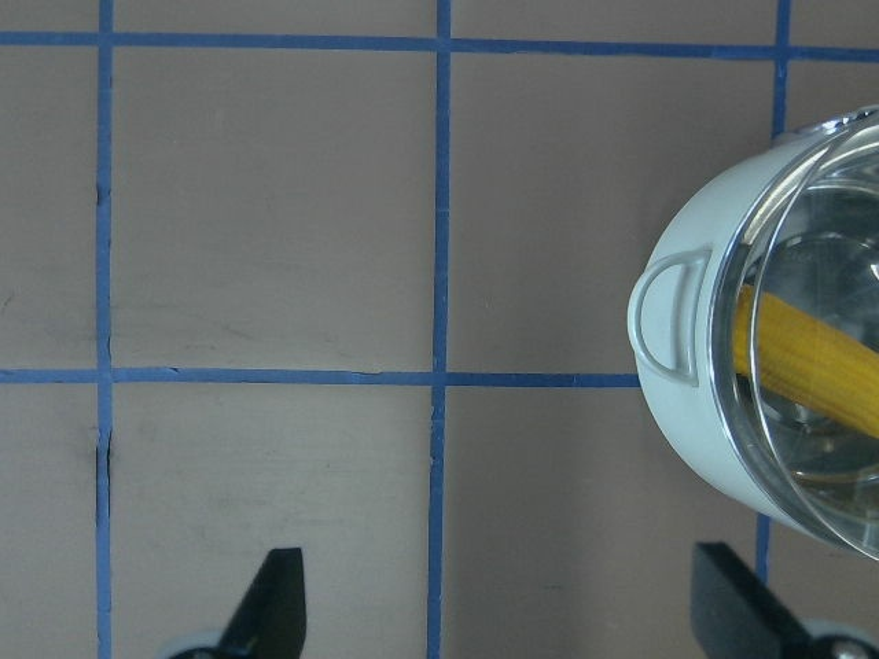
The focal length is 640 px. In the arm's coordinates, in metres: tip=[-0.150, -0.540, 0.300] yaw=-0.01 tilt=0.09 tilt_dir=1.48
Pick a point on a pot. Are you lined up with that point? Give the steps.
Pot: pixel (687, 398)
Spot straight below the gripper: (458, 403)
Offset right in the image ~ 0.125 m
Offset up in the image ~ 0.015 m
Image right, in the arm's axes = (cos(yaw), sin(yaw)) = (cos(-0.01), sin(-0.01)) = (1.000, -0.010)
Image up, in the arm's axes = (-sin(yaw), cos(yaw)) = (0.010, 1.000)
Move = offset right * image right + offset up * image up = 0.125 * (1.000, -0.010) + 0.015 * (0.010, 1.000) = (0.125, 0.014) m
Goal = tip + move = (-0.150, -0.540) + (0.125, 0.014) = (-0.025, -0.526) m
Length of the move = sqrt(0.125**2 + 0.014**2) = 0.126 m
Lined up (within 0.02 m)? 0.126 >= 0.02, so no
